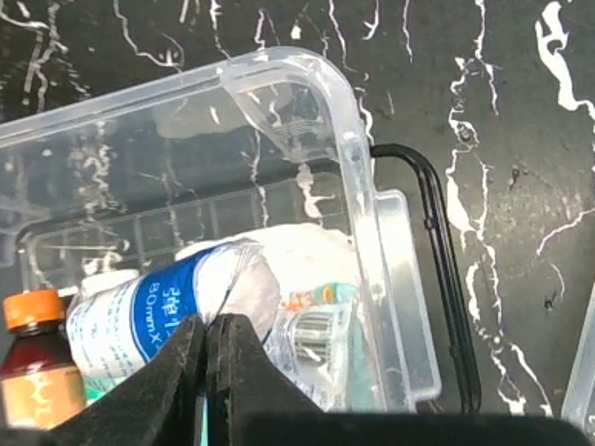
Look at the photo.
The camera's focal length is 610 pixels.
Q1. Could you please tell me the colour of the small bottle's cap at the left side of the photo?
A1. Orange

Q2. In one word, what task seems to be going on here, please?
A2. Packing

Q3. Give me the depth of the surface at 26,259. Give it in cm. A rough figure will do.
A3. 33 centimeters.

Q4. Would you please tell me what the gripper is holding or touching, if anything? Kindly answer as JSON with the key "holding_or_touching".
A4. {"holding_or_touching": "blue-and-white wrapped roll"}

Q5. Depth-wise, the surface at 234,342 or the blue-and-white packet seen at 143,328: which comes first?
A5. The surface at 234,342.

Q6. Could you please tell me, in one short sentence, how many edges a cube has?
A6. A cube has twelve edges.

